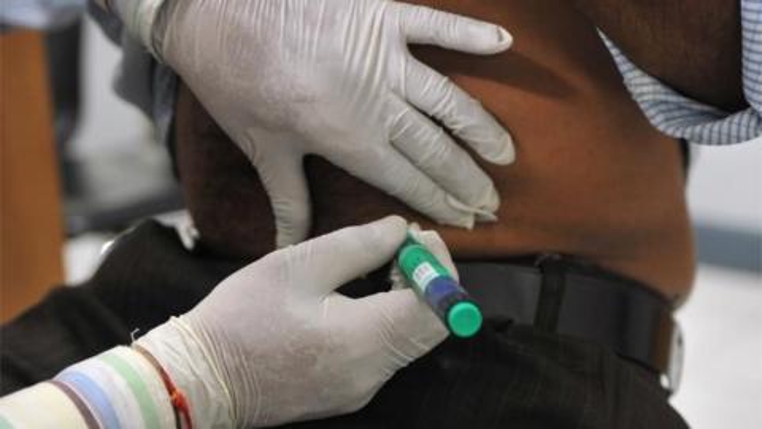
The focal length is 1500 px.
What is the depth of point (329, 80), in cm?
79.7
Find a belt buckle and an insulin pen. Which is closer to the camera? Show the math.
Belt buckle: pixel (675, 361), depth ≈ 91.2 cm
Insulin pen: pixel (438, 289), depth ≈ 69.7 cm
Compare the depths: 69.7 < 91.2
Closer to the camera: insulin pen
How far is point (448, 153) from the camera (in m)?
0.811
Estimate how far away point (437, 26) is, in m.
0.782
